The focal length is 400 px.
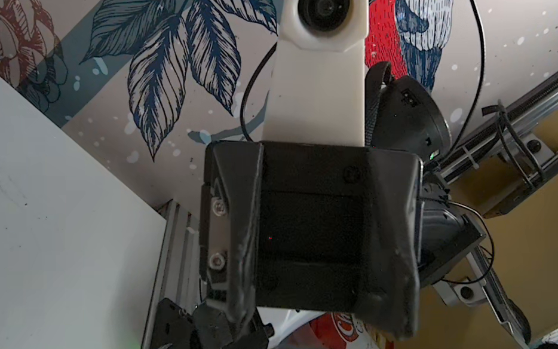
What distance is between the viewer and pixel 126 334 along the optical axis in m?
0.500

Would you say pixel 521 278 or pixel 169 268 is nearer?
pixel 169 268

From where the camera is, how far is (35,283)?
0.433 metres

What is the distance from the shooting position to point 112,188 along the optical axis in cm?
62.6

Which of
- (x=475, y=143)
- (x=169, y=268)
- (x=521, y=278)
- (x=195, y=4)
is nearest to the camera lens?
(x=195, y=4)

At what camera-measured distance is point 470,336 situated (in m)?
1.130

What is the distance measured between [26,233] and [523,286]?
3.638ft

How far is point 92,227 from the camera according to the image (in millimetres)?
547

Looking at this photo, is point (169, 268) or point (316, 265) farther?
point (169, 268)

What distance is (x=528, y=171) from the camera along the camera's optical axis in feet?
2.354

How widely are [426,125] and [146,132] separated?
20.99 inches

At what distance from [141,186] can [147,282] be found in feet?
0.686

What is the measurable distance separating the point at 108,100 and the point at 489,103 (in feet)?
2.167

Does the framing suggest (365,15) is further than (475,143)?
No

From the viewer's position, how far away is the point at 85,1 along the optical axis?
562mm

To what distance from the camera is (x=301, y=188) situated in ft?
0.579

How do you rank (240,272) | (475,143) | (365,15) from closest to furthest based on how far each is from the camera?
(240,272) < (365,15) < (475,143)

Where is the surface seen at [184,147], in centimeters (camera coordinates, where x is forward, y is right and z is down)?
(70.0, -16.5, -4.5)

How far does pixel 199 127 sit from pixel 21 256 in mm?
323

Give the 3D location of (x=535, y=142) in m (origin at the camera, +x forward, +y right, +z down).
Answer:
(0.735, 0.465, -0.056)

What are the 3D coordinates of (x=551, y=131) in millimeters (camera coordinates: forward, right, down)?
(789, 530, -80)

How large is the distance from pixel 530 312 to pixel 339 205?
1.170 meters

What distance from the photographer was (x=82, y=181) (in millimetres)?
578
